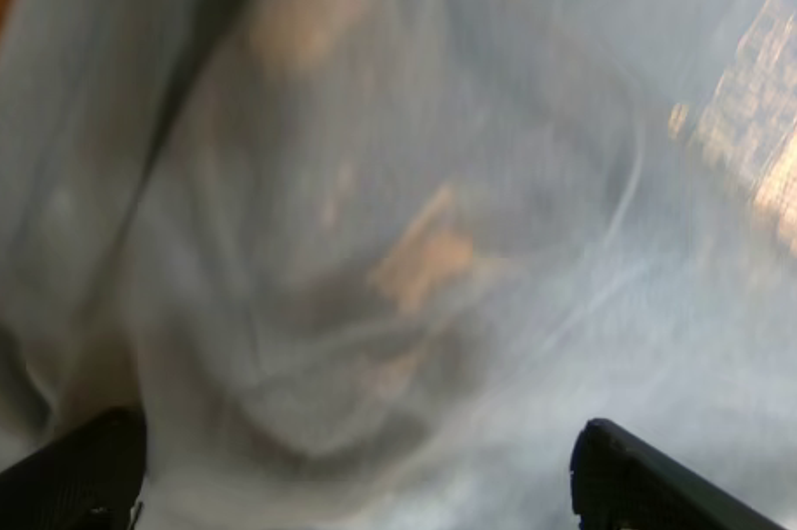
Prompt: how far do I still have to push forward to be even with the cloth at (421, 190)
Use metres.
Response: 0.043

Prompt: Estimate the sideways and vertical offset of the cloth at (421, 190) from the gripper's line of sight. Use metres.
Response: 0.013 right / 0.028 up

